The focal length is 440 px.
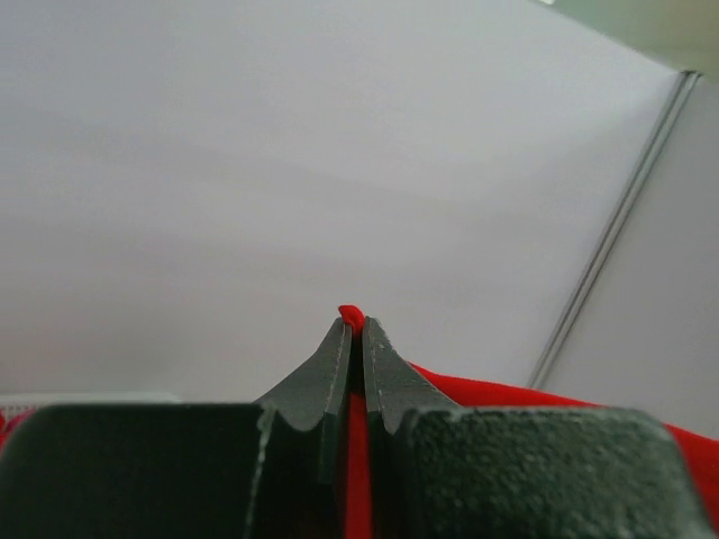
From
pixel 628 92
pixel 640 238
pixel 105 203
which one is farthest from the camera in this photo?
pixel 640 238

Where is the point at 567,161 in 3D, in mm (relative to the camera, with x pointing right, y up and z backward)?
(414, 233, -883)

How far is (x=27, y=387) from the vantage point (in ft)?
2.48

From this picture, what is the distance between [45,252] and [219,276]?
26.0cm

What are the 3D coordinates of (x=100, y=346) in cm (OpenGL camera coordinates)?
(-45.7, -12.2, -76.2)

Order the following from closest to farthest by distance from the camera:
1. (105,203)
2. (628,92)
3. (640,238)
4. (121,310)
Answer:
(105,203)
(121,310)
(628,92)
(640,238)

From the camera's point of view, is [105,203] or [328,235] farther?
[328,235]

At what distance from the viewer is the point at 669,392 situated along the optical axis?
0.87 meters

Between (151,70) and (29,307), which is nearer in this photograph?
(151,70)

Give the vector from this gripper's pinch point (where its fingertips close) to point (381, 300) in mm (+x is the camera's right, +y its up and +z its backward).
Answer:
(40, -31, -749)

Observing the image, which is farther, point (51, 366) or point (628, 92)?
point (628, 92)

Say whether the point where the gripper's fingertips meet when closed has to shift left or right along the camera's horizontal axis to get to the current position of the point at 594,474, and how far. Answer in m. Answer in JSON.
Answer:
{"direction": "right", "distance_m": 0.018}

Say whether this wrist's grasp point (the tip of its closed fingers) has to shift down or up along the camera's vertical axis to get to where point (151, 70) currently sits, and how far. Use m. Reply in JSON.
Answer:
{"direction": "up", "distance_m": 0.302}

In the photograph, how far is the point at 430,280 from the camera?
2.991 ft

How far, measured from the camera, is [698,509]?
29 mm

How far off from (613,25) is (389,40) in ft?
1.32

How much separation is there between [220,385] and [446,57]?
730 millimetres

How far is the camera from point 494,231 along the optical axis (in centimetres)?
90.5

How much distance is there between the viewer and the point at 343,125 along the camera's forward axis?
718 mm

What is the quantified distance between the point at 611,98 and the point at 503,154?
0.25 m

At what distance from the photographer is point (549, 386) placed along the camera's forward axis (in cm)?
113.6

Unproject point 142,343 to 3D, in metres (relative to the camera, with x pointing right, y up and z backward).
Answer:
(-0.394, -0.119, -0.783)

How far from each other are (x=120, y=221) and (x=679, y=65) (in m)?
1.05

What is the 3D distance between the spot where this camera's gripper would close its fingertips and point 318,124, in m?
0.62

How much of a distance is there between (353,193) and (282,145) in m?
0.15

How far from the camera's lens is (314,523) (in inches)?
2.58

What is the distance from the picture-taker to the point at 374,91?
70.8 centimetres
